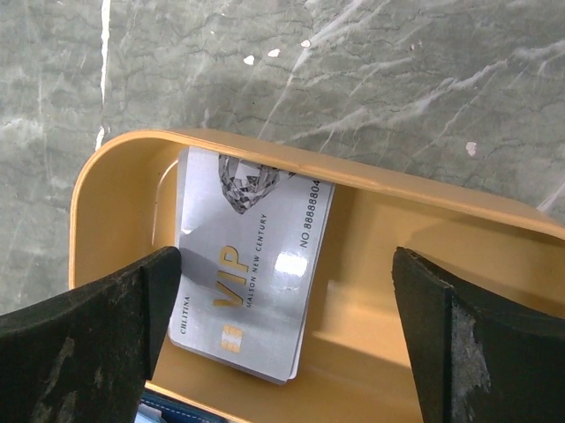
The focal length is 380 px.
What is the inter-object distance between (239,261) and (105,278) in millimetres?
49

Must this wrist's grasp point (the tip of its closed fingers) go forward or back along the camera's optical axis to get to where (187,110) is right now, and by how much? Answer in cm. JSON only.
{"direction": "forward", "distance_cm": 2.0}

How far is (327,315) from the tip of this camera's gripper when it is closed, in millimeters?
39

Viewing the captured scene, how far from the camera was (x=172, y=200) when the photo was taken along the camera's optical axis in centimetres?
17.5

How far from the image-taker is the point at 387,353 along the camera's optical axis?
0.164 m

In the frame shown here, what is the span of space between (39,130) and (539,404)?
8.83 inches

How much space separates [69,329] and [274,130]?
106 millimetres

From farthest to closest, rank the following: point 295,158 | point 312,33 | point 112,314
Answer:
point 312,33 → point 295,158 → point 112,314

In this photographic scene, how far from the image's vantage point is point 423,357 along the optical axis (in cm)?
11.0

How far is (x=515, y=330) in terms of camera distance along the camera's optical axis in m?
0.064

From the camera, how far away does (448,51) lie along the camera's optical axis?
0.439 feet

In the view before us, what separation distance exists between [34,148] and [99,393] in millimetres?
155

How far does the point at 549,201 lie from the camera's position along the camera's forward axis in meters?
0.135

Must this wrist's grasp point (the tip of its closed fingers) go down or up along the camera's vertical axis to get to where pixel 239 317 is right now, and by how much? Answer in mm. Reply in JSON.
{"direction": "down", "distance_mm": 24}

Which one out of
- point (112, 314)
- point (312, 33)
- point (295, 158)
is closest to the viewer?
point (112, 314)

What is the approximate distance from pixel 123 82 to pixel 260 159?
0.322ft

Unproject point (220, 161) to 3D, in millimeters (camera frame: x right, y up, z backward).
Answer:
(-22, 18, -137)

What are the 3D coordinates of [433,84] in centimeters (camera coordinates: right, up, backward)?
(5.5, 4.7, -13.8)

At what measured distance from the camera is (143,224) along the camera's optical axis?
0.177 meters

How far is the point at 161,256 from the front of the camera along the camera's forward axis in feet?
0.439

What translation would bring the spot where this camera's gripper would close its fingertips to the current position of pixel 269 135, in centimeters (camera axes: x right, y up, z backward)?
(-0.7, 5.0, -1.1)

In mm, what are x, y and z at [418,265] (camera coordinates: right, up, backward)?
(42, -17, -117)

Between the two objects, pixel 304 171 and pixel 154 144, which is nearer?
pixel 304 171

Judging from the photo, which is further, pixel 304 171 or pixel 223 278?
pixel 223 278

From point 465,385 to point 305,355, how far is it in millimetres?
99

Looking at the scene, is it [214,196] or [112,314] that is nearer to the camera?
[112,314]

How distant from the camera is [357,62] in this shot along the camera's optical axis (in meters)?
0.144
